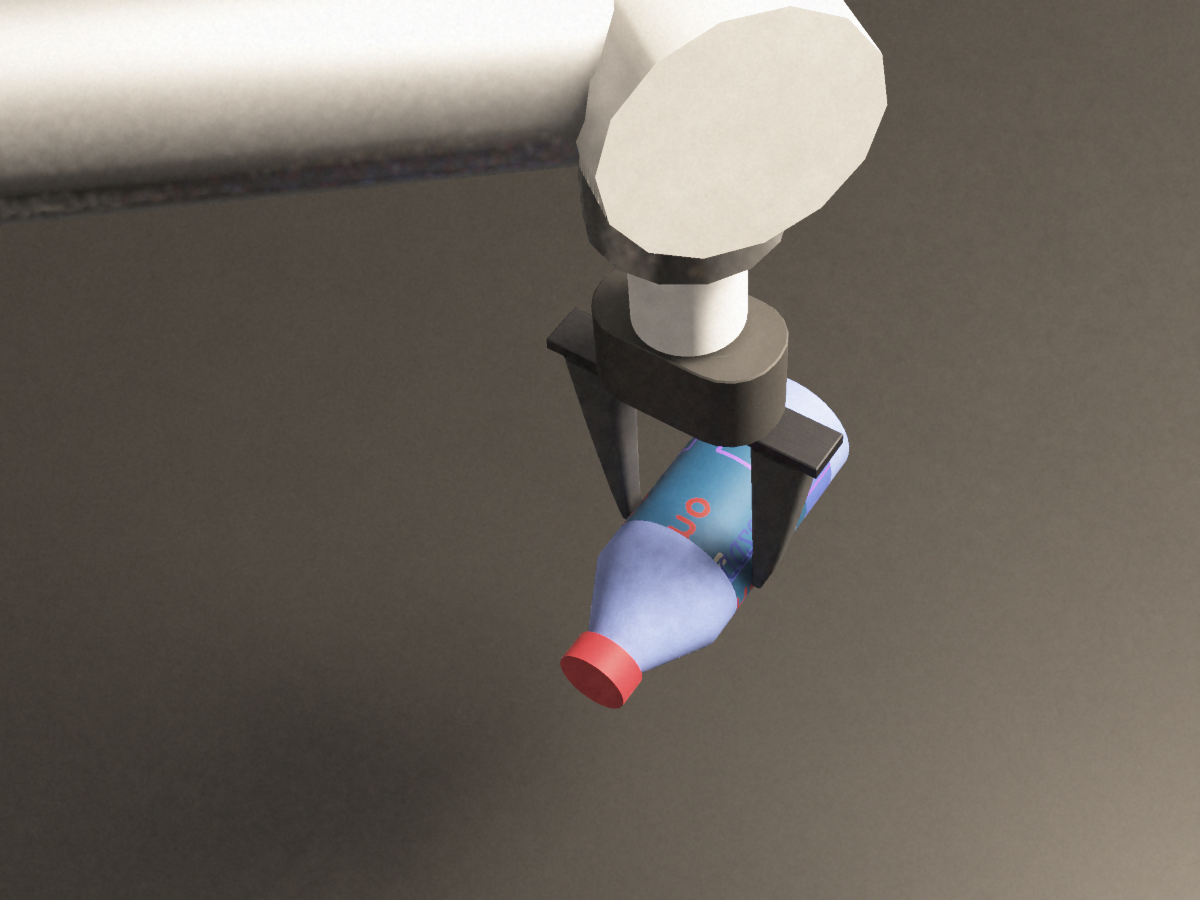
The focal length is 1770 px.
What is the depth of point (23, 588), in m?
0.98
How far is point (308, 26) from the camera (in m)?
0.44
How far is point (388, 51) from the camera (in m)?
0.45
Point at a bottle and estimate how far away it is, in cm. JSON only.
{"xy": [679, 563], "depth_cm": 68.8}
